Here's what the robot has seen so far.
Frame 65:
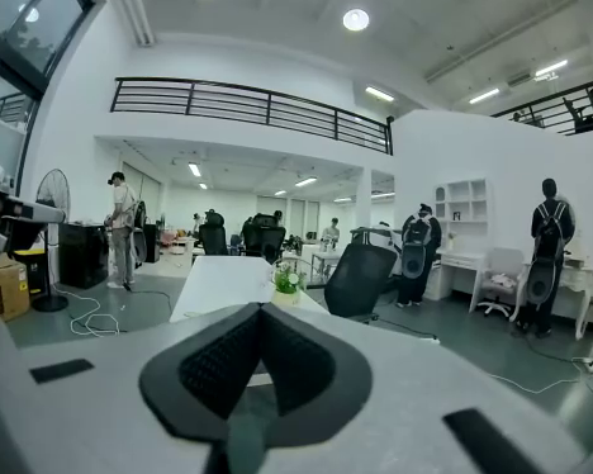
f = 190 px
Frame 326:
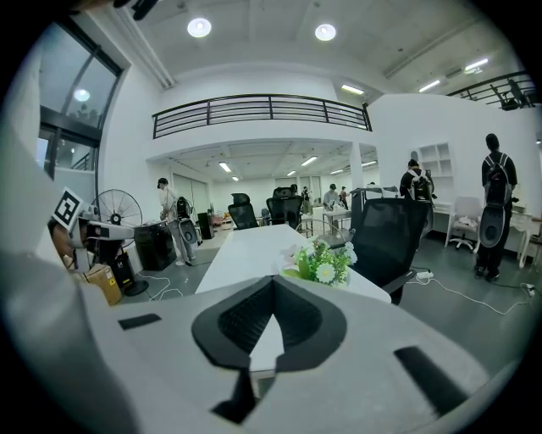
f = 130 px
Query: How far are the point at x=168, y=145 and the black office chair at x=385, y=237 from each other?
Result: 3.96 meters.
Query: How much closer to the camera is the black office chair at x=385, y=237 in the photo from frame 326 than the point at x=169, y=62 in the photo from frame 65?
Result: 1.75 meters.
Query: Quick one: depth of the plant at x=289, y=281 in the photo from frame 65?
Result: 0.72 meters.
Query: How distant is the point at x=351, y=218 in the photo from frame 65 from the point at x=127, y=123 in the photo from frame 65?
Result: 6.74 meters.
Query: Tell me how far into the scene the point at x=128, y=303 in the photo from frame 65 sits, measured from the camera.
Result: 1.71 meters.
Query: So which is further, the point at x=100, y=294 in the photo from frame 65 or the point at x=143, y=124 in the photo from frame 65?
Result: The point at x=143, y=124 in the photo from frame 65.
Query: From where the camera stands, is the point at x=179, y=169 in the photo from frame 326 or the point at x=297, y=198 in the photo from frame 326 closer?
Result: The point at x=297, y=198 in the photo from frame 326.
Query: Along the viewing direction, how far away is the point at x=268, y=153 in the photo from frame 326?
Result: 3.92 meters.
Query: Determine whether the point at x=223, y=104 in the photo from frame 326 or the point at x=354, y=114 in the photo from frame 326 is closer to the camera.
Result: The point at x=223, y=104 in the photo from frame 326.
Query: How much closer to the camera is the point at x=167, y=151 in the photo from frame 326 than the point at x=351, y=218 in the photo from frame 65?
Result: 4.35 meters.
